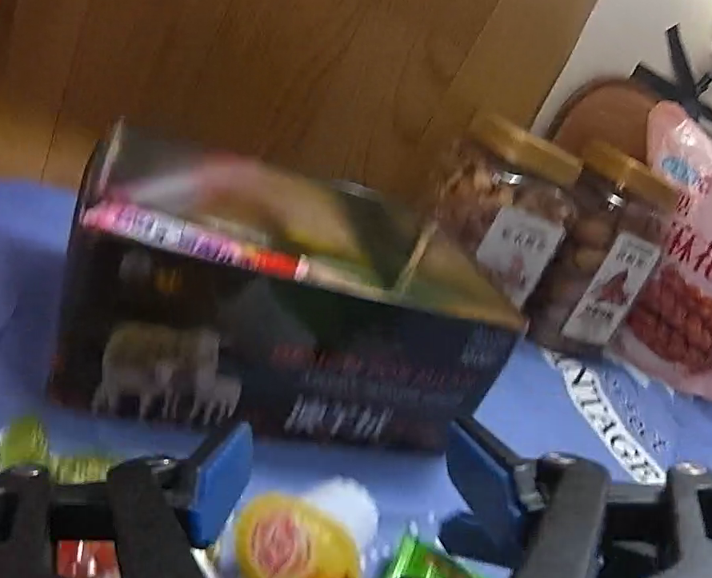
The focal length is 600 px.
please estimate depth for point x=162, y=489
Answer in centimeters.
About 9.1 centimeters
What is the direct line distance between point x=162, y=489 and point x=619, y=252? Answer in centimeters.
About 41.4 centimeters
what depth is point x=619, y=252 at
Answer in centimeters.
About 42.6 centimeters
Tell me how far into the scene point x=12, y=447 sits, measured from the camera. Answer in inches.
About 6.9 inches
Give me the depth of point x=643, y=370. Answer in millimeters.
About 508 millimeters
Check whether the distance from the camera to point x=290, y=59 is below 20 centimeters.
No
